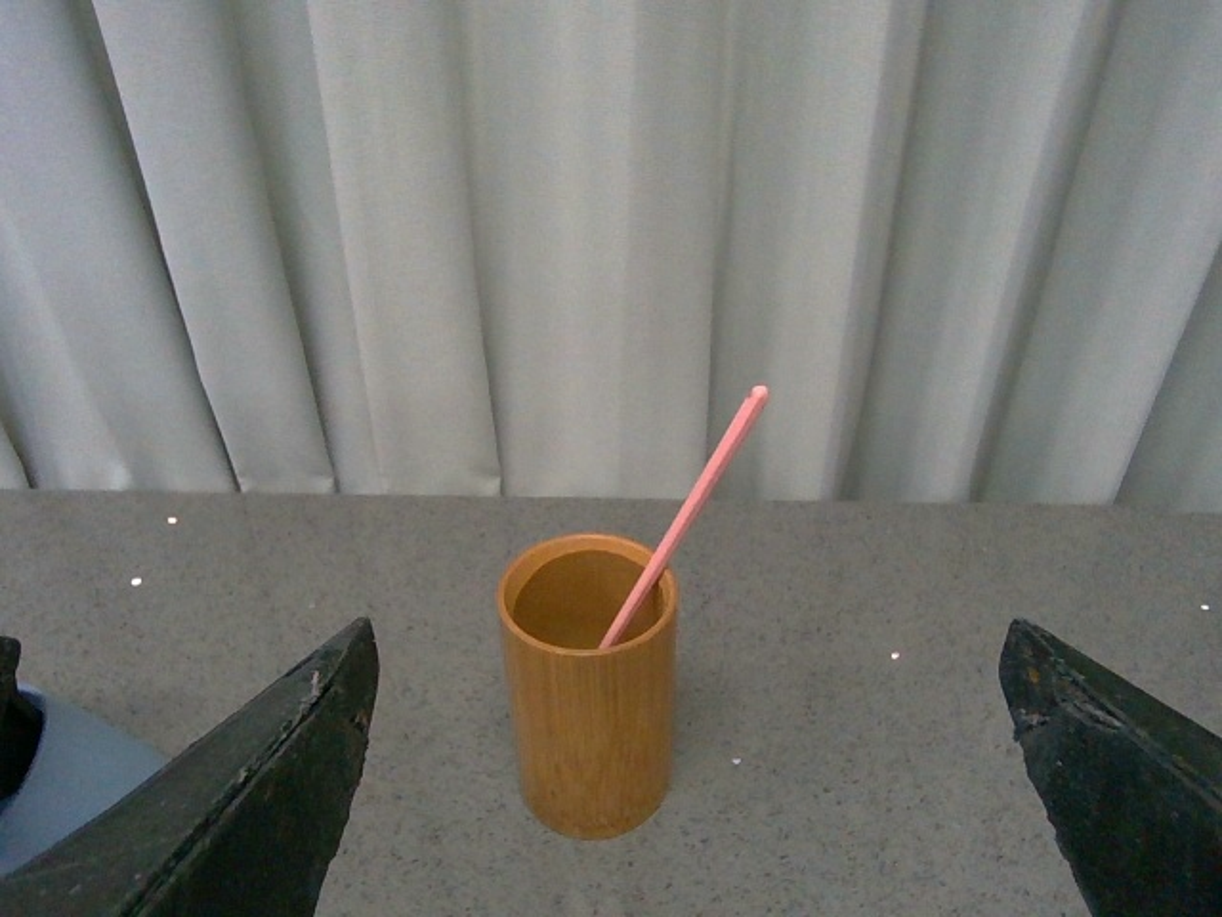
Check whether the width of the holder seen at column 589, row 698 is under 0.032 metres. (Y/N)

N.

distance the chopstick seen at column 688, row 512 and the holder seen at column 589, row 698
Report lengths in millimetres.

Roughly 91 millimetres in a straight line.

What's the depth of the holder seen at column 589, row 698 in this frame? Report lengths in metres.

I'd say 0.326 metres.

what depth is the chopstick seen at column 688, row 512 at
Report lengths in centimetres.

Depth: 34.0 centimetres.

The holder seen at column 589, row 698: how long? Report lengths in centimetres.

Roughly 14.9 centimetres.

